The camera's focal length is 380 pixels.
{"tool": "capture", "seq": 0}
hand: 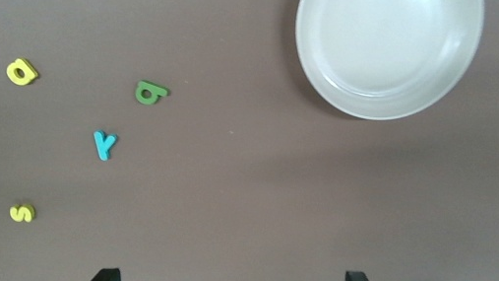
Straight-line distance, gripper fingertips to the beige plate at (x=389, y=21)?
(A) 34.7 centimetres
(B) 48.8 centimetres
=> (A) 34.7 centimetres
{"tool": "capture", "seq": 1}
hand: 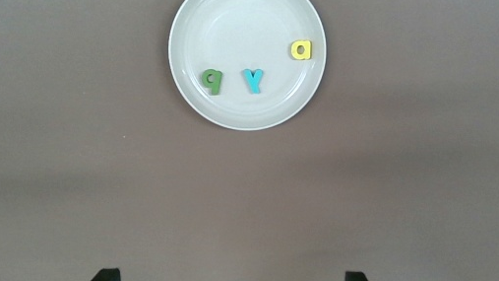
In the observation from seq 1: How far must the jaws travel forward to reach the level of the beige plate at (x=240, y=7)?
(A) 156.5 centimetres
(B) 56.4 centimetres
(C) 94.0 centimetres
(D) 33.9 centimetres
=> (D) 33.9 centimetres
